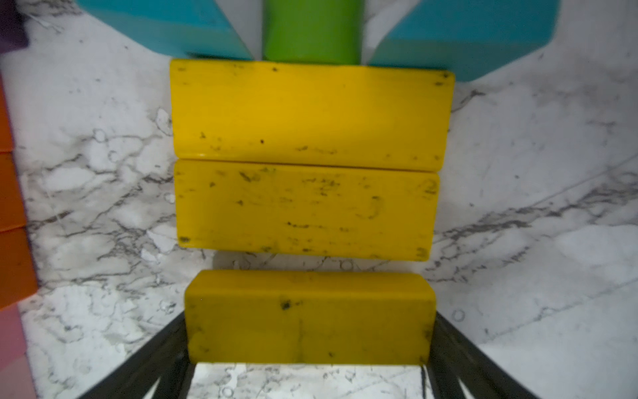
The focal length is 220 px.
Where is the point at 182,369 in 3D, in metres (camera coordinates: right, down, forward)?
(-0.048, 0.061, 0.083)

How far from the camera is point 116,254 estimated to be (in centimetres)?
9.8

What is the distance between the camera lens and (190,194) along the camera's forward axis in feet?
0.253

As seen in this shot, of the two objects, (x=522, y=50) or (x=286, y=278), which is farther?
(x=286, y=278)

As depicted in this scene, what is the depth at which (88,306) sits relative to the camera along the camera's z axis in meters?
0.102

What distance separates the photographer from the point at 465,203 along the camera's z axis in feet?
0.296

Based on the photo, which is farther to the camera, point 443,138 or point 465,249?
point 465,249

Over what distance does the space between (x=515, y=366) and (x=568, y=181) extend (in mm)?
79

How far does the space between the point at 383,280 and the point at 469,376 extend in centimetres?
3.4

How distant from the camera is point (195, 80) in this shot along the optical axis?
2.78 inches

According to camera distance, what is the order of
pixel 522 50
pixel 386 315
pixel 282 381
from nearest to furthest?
pixel 522 50 → pixel 386 315 → pixel 282 381

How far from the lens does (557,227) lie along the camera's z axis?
9.1cm

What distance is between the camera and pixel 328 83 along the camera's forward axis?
69 mm

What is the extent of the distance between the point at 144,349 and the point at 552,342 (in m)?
0.162

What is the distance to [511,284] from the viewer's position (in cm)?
9.5

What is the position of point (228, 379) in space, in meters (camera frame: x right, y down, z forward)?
(-0.040, 0.082, 0.106)

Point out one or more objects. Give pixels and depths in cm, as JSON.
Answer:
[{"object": "teal triangles", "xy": [165, 24], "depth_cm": 5.7}, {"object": "marble-patterned tabletop", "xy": [517, 276], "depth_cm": 9.4}, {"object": "lime-green stub", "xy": [311, 31], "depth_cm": 6.7}]

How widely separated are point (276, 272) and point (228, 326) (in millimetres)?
23
